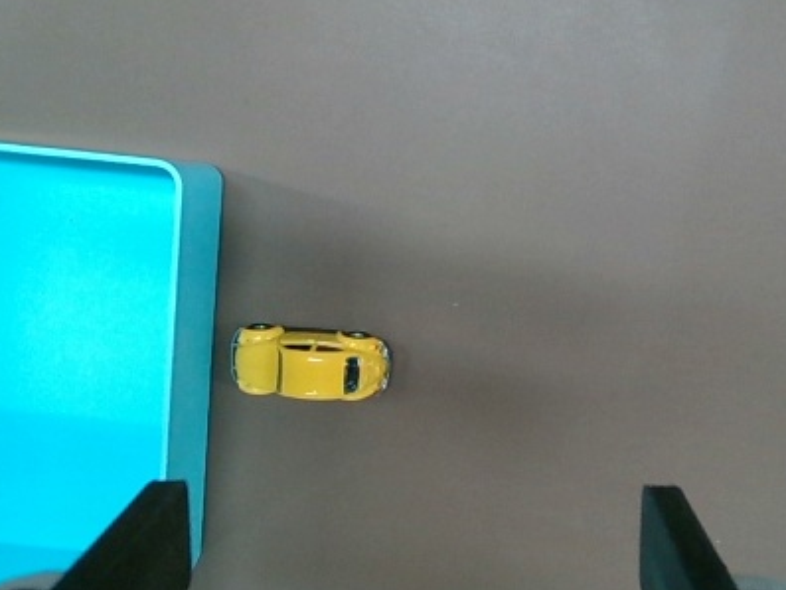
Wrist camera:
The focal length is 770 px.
fingers to the yellow beetle car at <291, 362> forward along the gripper's pointing direction: 35.4cm
gripper lateral delta to the yellow beetle car at <291, 362>: left by 11.0cm
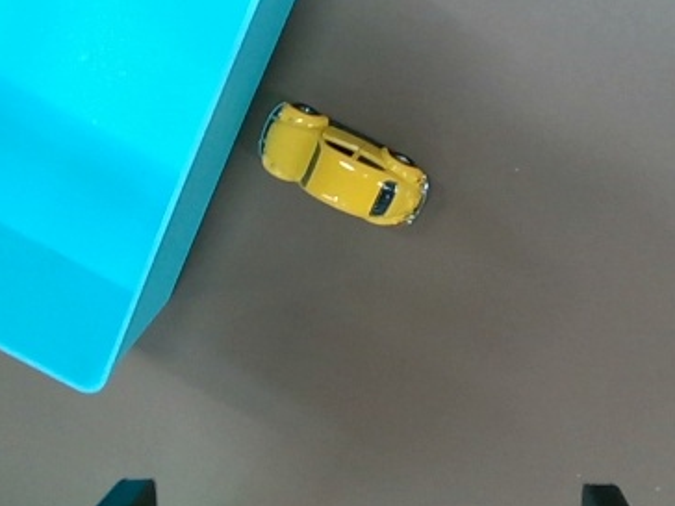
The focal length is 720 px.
fingers to the yellow beetle car at <343, 167> forward along the gripper's pointing direction: 28.5cm
gripper lateral delta to the yellow beetle car at <343, 167>: left by 3.5cm
